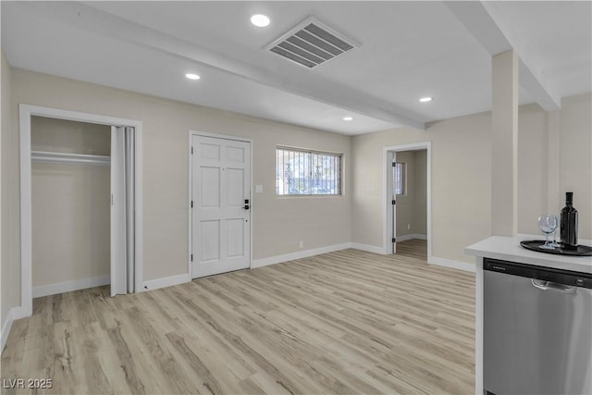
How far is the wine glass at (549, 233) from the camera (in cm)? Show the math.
Edge pixels: (547, 215), (547, 248)
Real size ~ 19.7 cm
Apparent size = 248 - 215 = 33 px
Focal length ~ 290 px
Distance from the camera = focal length * real size / apparent size = 290 * 19.7 / 33 = 173.1 cm
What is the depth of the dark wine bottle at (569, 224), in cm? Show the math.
Edge pixels: (569, 191), (569, 249)
Real size ~ 31.9 cm
Apparent size = 249 - 191 = 58 px
Distance from the camera = focal length * real size / apparent size = 290 * 31.9 / 58 = 159.5 cm
